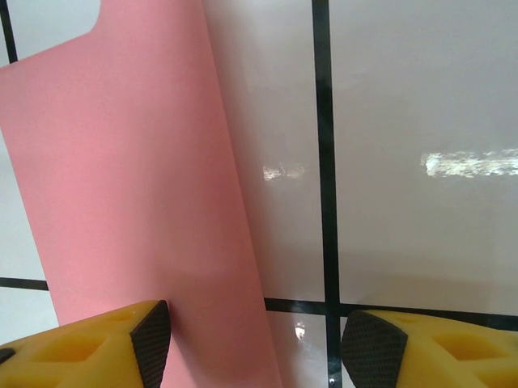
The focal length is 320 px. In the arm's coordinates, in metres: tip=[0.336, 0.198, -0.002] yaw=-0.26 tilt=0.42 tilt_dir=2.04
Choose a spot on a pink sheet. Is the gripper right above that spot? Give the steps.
Pink sheet: pixel (114, 125)
Going straight down, the gripper lands at: (265, 315)
Offset right in the picture ≈ -0.037 m
Offset up in the picture ≈ 0.055 m
Picture right, in the arm's axes = (cos(yaw), sin(yaw)) = (cos(-0.26), sin(-0.26)) = (0.966, -0.257)
Picture up, in the arm's axes = (-sin(yaw), cos(yaw)) = (0.257, 0.966)
Move = offset right × picture right + offset up × picture up = -0.037 × (0.966, -0.257) + 0.055 × (0.257, 0.966) = (-0.022, 0.063) m
Target = tip + move = (0.336, 0.198) + (-0.022, 0.063) = (0.314, 0.261) m
Distance to move = √((-0.022)² + 0.063²) = 0.067 m
Lined up (within 0.02 m)? 0.067 ≥ 0.02, so no
